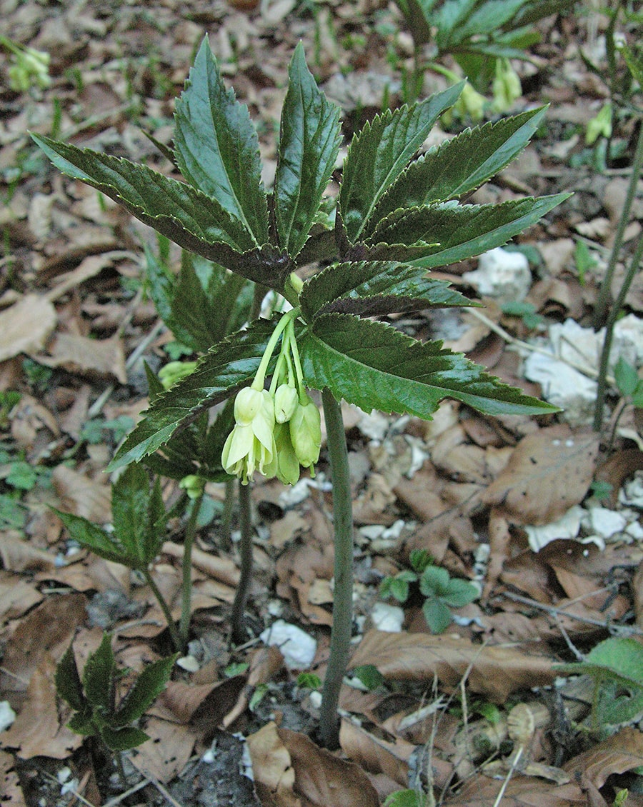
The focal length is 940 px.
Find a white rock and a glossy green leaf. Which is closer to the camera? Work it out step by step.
White rock: pixel (563, 386), depth ≈ 59.3 cm
Glossy green leaf: pixel (401, 372), depth ≈ 30.4 cm
Depths: 30.4 < 59.3
Closer to the camera: glossy green leaf
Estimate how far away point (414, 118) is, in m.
0.329
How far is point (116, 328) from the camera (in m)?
0.690
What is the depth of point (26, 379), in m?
0.648
